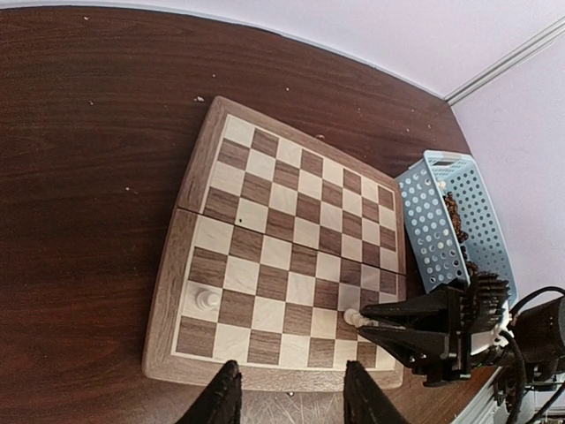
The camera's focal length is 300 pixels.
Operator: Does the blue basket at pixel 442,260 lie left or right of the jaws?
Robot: right
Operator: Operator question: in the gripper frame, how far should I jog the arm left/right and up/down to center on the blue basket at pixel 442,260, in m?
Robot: right: 0.209, down: 0.119
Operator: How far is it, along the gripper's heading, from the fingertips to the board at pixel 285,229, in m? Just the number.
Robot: 0.201
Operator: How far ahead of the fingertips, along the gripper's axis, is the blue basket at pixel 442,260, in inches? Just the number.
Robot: 10.2
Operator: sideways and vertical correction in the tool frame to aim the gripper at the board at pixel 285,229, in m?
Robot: left: 0.008, down: 0.042
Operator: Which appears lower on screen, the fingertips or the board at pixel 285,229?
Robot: the fingertips
